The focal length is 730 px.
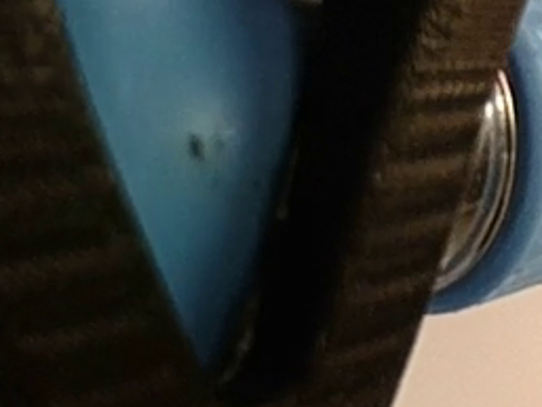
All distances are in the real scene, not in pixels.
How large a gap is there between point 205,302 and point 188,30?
0.68 inches

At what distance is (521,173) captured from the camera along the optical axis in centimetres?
6.0

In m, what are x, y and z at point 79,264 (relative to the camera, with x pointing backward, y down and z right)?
(-0.039, 0.003, -0.011)

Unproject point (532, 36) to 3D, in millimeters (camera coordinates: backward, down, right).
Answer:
(-60, -14, 23)

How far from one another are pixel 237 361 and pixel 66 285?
0.015 meters

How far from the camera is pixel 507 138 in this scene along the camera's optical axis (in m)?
0.060

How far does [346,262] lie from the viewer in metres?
0.046

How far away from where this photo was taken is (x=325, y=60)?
47 millimetres

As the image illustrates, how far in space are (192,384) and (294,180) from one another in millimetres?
15

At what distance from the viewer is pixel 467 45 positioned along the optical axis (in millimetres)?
45

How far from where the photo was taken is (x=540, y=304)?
2.096ft

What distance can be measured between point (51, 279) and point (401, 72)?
0.079 ft

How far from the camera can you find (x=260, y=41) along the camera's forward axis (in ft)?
0.151

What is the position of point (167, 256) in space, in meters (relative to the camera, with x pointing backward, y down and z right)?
(-0.044, 0.003, -0.006)

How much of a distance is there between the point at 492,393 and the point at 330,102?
2.049 feet

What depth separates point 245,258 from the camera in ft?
0.156

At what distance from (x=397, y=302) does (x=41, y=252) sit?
0.024 metres

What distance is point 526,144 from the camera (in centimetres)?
5.9
